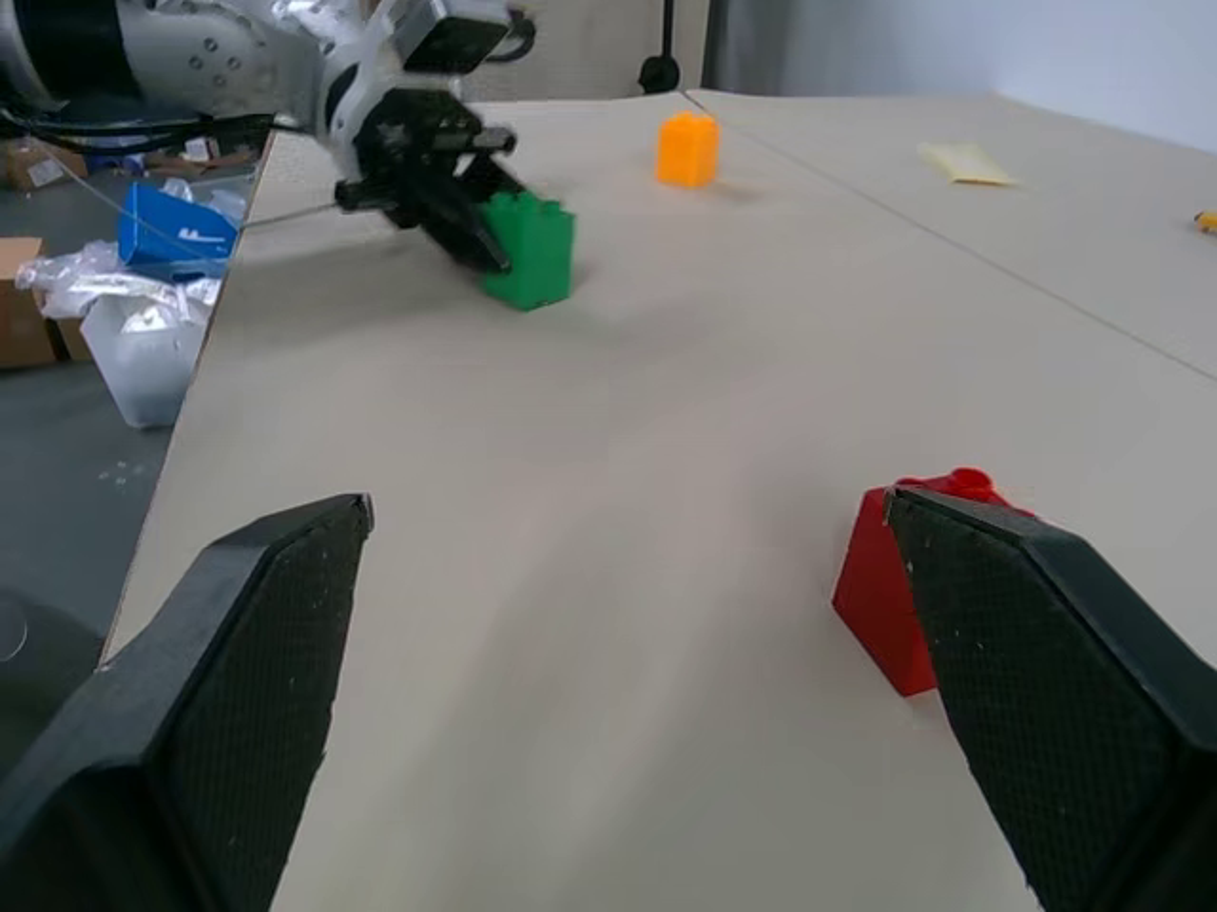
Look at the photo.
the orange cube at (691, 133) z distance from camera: 19.4 inches
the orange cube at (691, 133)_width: 1.6 inches
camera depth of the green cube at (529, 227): 12.4 inches
